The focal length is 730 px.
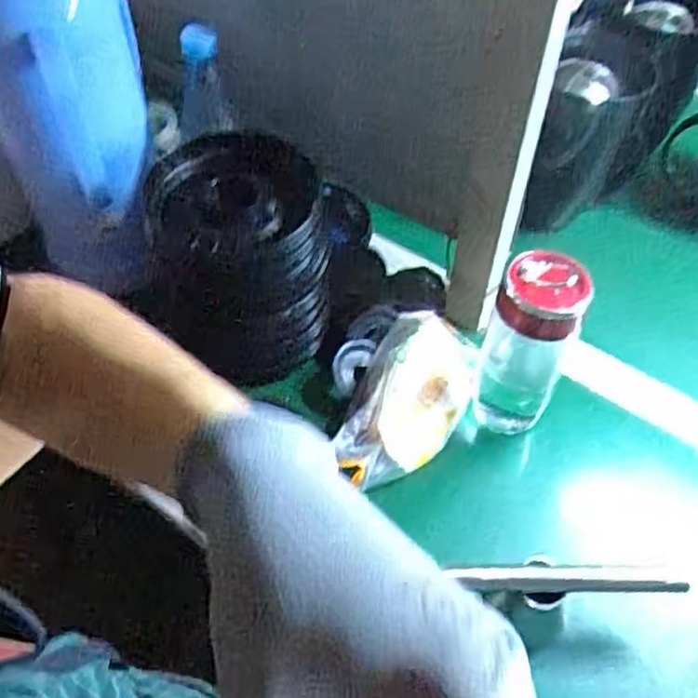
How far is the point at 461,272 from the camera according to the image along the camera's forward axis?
69.7 cm

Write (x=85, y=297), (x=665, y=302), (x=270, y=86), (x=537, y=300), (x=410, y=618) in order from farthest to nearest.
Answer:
(x=665, y=302), (x=270, y=86), (x=537, y=300), (x=85, y=297), (x=410, y=618)

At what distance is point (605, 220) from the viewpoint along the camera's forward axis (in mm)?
881

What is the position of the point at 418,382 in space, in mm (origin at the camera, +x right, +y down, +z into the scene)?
(61, 30, 638)

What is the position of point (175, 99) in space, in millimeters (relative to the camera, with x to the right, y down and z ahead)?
(-178, -257, 746)

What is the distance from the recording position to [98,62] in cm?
52.6

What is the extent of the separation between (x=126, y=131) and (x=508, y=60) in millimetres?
308

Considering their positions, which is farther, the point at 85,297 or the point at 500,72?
the point at 500,72

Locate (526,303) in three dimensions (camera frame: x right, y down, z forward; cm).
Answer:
(13.3, -3.4, 54.5)

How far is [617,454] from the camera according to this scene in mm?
697

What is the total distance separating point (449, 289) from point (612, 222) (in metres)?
0.295

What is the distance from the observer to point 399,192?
812mm

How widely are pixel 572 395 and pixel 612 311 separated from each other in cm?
30.6

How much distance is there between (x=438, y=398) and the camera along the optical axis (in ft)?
2.125

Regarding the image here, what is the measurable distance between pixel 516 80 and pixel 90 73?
34.8 centimetres

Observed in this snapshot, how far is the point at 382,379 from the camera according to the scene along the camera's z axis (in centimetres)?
62.0

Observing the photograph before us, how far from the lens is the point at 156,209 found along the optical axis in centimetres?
55.4

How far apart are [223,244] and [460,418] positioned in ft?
0.851

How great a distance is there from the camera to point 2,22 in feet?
1.734

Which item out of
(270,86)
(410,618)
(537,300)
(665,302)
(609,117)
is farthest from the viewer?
(665,302)

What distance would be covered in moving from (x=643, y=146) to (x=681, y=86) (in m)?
0.119

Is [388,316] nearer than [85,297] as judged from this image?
No

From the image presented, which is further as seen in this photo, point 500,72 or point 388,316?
point 388,316
